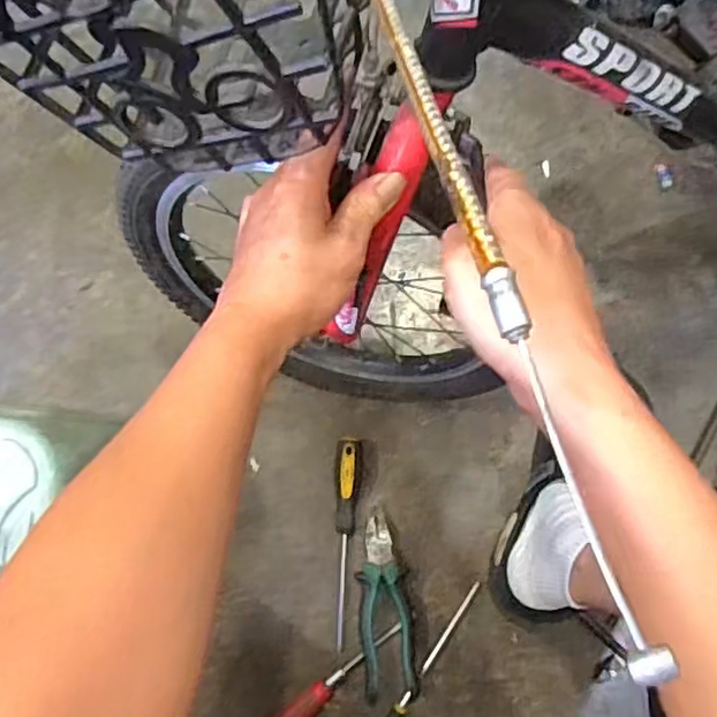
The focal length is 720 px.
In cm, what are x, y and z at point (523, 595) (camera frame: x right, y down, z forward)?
(16.0, 22.9, 68.4)

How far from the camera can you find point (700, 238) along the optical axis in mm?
848

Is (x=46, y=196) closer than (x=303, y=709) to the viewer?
No

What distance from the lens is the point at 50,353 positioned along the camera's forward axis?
857 mm

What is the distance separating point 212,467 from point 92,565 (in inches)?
2.88

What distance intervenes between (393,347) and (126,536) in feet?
1.643

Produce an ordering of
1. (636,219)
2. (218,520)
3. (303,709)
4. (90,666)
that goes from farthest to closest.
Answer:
1. (636,219)
2. (303,709)
3. (218,520)
4. (90,666)

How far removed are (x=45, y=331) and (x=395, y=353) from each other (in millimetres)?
431

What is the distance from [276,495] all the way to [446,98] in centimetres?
48.5

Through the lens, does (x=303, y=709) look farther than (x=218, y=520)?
Yes

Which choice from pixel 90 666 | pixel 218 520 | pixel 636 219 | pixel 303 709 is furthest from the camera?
pixel 636 219

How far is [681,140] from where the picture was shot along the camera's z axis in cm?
63.5

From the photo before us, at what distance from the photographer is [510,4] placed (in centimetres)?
38.4

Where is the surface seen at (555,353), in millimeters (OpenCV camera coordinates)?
(87, -2, 318)

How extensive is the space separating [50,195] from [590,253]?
658 millimetres

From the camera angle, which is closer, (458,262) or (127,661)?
(127,661)

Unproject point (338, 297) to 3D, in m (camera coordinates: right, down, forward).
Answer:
(-0.011, -0.033, 0.402)

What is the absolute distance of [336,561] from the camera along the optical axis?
0.769 meters

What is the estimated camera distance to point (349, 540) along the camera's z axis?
77.7 centimetres

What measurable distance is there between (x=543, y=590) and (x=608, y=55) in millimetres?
463

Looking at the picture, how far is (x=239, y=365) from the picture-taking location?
35.0 cm

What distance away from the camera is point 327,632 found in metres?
0.750

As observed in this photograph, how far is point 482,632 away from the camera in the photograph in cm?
74.7
